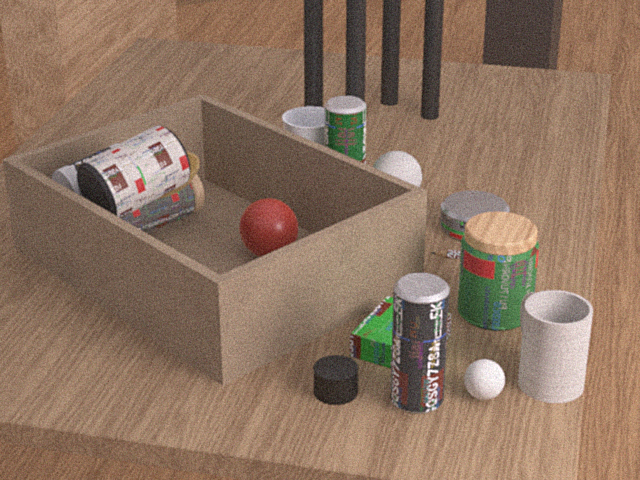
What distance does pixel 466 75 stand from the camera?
2.043m

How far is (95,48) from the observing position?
10.045ft

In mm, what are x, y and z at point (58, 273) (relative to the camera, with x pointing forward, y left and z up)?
(1457, 305, -39)

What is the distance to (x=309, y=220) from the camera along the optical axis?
5.079ft

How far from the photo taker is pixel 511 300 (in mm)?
1334

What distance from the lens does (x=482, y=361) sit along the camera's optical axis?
1235 millimetres

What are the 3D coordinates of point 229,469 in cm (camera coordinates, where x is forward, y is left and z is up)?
(117.9, 8.5, -21.7)

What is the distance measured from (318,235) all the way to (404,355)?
176mm

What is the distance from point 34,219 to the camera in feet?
4.780

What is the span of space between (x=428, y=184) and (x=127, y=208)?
470mm

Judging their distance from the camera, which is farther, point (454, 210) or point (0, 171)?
point (0, 171)

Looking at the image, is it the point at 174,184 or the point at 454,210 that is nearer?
the point at 174,184

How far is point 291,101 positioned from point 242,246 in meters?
0.481

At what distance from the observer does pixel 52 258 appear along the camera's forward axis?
4.777ft

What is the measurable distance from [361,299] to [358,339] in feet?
0.290

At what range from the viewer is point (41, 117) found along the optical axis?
2.962 metres

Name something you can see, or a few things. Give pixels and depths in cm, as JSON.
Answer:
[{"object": "jar", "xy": [496, 269], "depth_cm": 131.5}, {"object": "mug", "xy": [554, 345], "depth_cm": 120.9}]

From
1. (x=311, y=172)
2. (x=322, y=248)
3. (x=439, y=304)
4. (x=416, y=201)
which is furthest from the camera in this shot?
(x=311, y=172)
